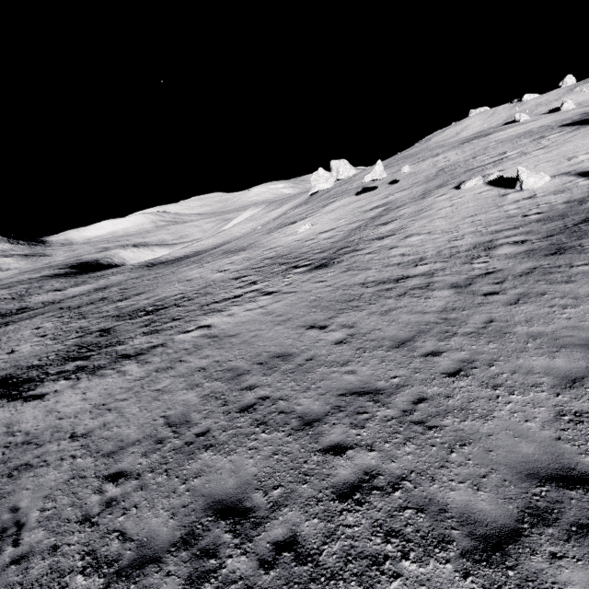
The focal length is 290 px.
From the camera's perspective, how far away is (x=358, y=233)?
25.7m

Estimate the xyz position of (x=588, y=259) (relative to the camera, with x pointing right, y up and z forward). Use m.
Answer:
(10.45, 1.26, 10.47)

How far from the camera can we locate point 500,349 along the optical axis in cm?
785

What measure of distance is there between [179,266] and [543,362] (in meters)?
47.9

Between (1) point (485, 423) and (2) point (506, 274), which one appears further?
(2) point (506, 274)

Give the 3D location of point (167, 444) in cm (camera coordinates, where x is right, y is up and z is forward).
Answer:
(-359, -421, 830)

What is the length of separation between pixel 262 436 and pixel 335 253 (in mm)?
17338

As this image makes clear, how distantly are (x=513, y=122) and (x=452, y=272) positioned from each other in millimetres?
87724

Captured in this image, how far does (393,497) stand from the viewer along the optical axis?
5141 millimetres

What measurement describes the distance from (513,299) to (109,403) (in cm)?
1518

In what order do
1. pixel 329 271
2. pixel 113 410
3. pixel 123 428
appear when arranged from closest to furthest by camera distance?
pixel 123 428
pixel 113 410
pixel 329 271

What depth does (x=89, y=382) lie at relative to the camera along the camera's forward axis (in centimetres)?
1398

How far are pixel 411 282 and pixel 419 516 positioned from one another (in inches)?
414

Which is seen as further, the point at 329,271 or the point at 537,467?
the point at 329,271

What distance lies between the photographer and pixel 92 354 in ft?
58.4

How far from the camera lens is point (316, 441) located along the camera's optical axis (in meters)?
6.84

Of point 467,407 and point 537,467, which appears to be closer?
point 537,467

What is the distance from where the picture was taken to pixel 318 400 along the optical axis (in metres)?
8.16

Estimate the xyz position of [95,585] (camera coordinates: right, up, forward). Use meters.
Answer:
(-3.50, -5.12, 5.18)

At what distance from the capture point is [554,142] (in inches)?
993

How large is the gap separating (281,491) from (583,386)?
6502 millimetres

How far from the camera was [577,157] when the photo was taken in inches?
779

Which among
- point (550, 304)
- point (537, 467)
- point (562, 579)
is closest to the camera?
point (562, 579)
